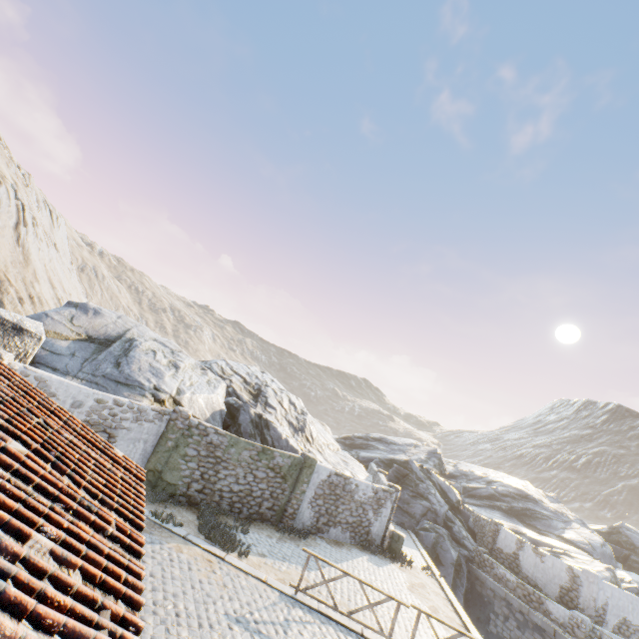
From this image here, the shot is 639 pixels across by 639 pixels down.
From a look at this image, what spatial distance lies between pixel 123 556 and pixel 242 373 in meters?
22.5

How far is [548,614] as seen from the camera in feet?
56.6

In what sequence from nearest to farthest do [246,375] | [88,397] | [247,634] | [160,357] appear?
[247,634] < [88,397] < [160,357] < [246,375]

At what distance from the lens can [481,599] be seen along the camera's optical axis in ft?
66.3

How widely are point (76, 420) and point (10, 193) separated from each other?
39311 mm

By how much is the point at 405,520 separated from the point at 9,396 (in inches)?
1040

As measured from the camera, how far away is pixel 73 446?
4242 millimetres

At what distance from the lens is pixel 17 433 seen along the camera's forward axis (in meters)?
3.49

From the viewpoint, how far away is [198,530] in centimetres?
1095

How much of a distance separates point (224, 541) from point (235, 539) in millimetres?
507

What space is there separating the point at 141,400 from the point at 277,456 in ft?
20.3

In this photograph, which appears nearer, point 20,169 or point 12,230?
point 12,230

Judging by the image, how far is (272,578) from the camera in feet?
32.7

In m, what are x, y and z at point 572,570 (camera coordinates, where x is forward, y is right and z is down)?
(17.94, 14.21, 14.10)

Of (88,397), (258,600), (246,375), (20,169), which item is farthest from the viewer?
(20,169)

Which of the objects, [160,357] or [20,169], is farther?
[20,169]

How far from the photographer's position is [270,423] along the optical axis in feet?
57.7

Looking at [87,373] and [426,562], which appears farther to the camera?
[426,562]

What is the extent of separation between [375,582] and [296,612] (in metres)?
5.49

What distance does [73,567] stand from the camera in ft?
8.37

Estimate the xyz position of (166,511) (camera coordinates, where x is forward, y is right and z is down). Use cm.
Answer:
(1138, -546, 684)

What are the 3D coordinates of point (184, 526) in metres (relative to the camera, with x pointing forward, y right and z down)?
(10.89, -4.61, 7.06)

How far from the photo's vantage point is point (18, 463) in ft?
10.3
